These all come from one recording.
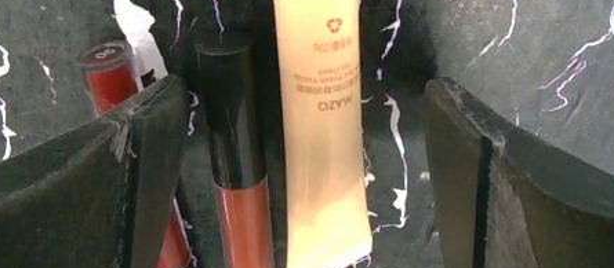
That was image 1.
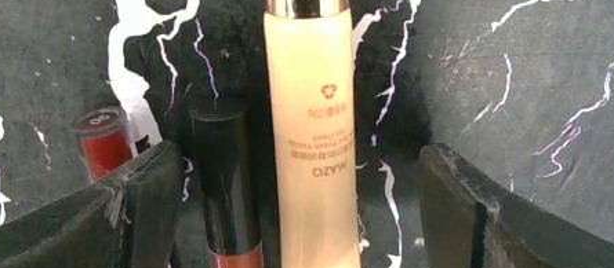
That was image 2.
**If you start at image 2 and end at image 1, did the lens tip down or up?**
down

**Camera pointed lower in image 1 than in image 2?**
yes

